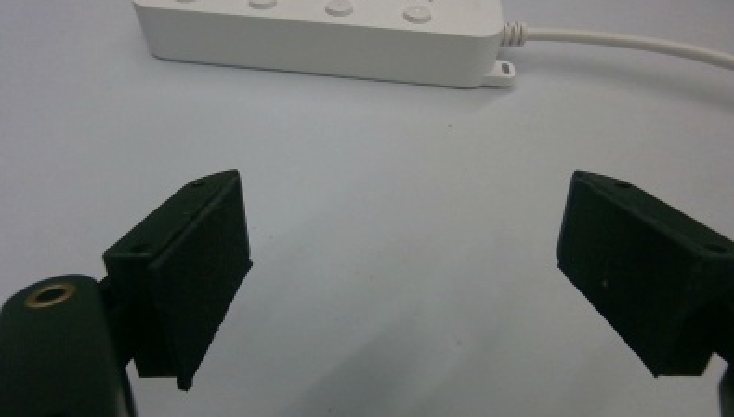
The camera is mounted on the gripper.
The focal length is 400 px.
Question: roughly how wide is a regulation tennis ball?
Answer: about 6.7 cm across

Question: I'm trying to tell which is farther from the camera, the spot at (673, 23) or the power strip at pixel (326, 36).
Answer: spot at (673, 23)

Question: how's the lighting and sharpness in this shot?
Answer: it's a bit dim and soft, with some grain and faint shadows on the surface.

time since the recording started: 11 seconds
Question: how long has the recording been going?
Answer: 11 seconds

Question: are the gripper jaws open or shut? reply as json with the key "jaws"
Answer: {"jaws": "open"}

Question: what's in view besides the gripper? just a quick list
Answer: white power strip, its cable, pale tabletop

